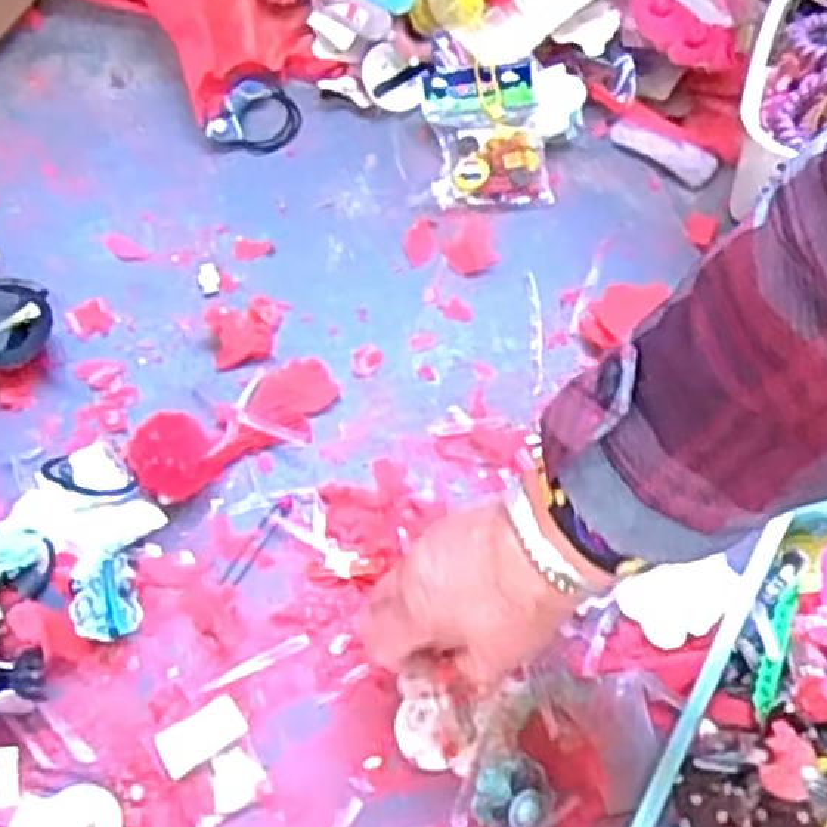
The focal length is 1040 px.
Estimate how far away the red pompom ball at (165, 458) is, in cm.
58.5
